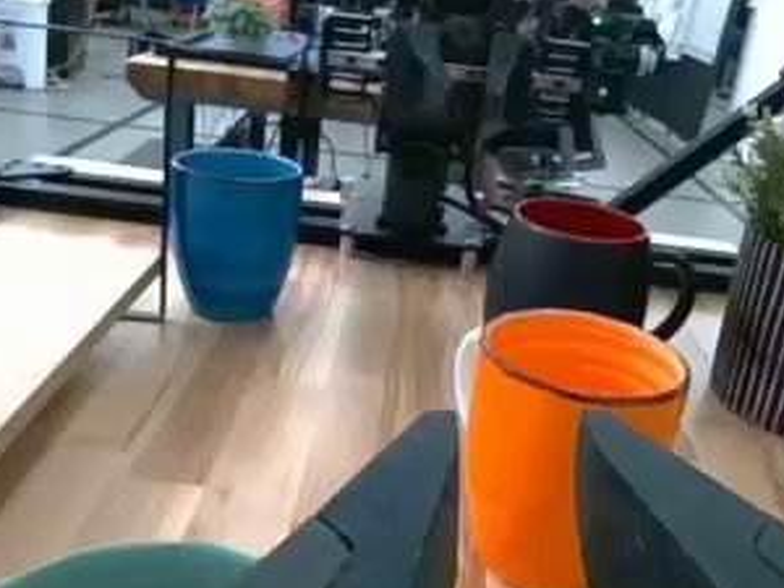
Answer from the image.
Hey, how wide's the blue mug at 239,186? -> 0.081 m
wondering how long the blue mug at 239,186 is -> 0.117 m
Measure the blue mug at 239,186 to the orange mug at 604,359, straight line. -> 0.272 m
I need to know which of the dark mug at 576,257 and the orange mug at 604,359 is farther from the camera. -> the dark mug
